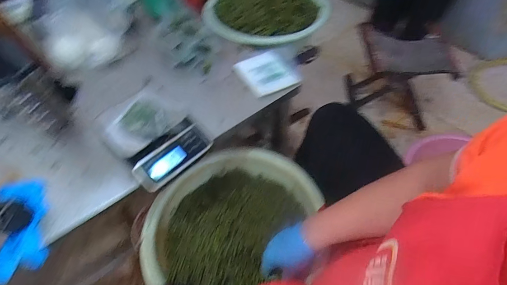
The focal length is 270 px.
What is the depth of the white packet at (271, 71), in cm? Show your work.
Opposite edges: (241, 81), (292, 62)
True size ~ 13.6 cm
Apparent size = sqrt((292 - 241)**2 + (81 - 62)**2) = 54 px
Distance = focal length * true size / apparent size = 270 * 13.6 / 54 = 68.0 cm
